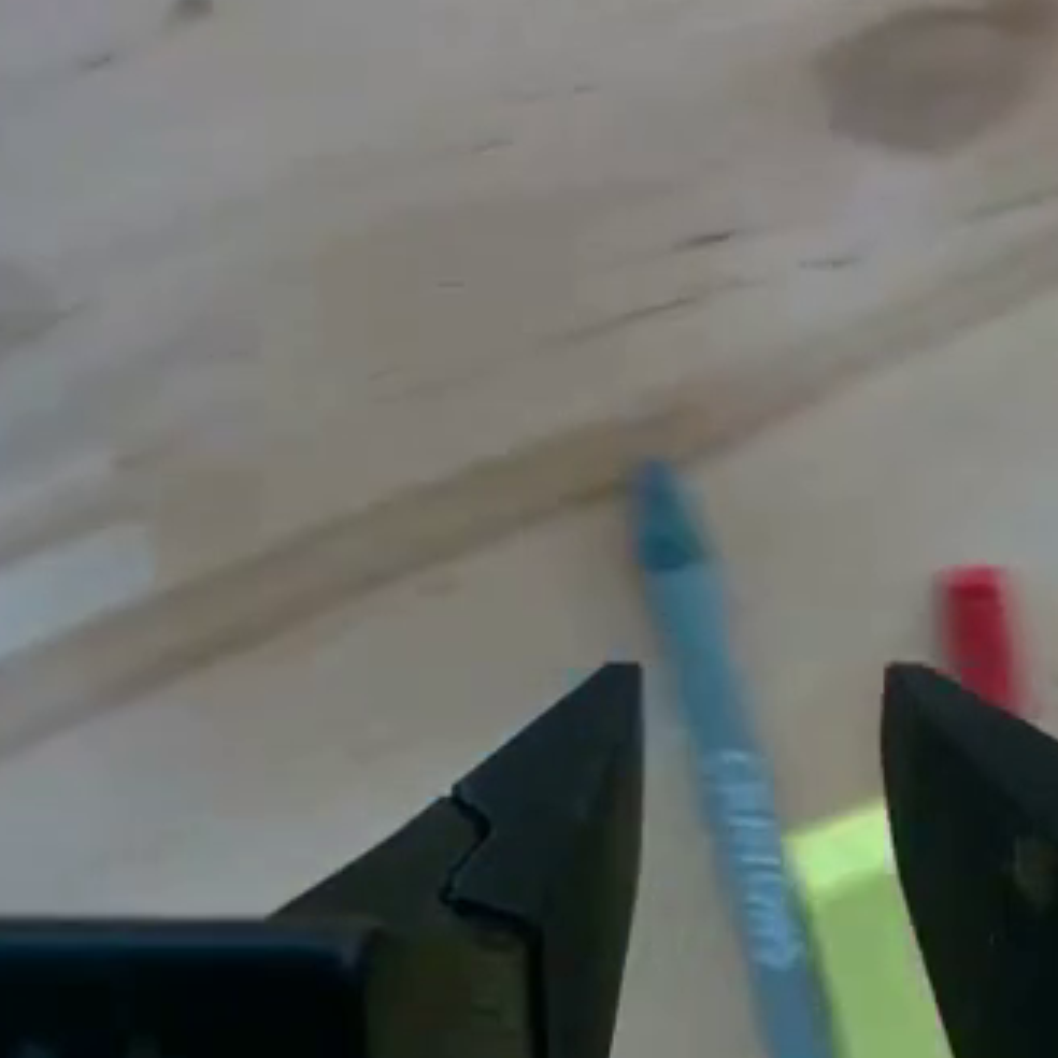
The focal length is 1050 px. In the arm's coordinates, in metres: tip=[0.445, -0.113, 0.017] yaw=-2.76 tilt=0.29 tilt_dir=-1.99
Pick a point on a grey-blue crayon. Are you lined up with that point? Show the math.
Grey-blue crayon: pixel (727, 766)
Going straight down, the gripper lands at: (722, 655)
Gap right in the picture ≈ 0.001 m
Gap up in the picture ≈ -0.014 m
Picture right, in the arm's axes = (cos(yaw), sin(yaw)) = (cos(-2.76), sin(-2.76)) = (-0.928, -0.372)
Picture up, in the arm's axes = (-sin(yaw), cos(yaw)) = (0.372, -0.928)
Move = gap right * picture right + gap up * picture up = 0.001 * (-0.928, -0.372) + (-0.014) * (0.372, -0.928) = (-0.006, 0.013) m
Goal = tip + move = (0.445, -0.113) + (-0.006, 0.013) = (0.439, -0.100) m
Length of the move = sqrt((-0.006)^2 + 0.013^2) = 0.014 m
Lined up (within 0.02 m)? 0.014 < 0.02, so yes
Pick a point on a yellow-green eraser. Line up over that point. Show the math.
Yellow-green eraser: pixel (862, 946)
Going straight down, the gripper lands at: (722, 655)
Gap right in the picture ≈ 0.020 m
Gap up in the picture ≈ -0.042 m
Picture right, in the arm's axes = (cos(yaw), sin(yaw)) = (cos(-2.76), sin(-2.76)) = (-0.928, -0.372)
Picture up, in the arm's axes = (-sin(yaw), cos(yaw)) = (0.372, -0.928)
Move = gap right * picture right + gap up * picture up = 0.020 * (-0.928, -0.372) + (-0.042) * (0.372, -0.928) = (-0.034, 0.032) m
Goal = tip + move = (0.445, -0.113) + (-0.034, 0.032) = (0.411, -0.081) m
Length of the move = sqrt((-0.034)^2 + 0.032^2) = 0.047 m
Lined up to begin with (within 0.02 m)? 0.047 >= 0.02, so no
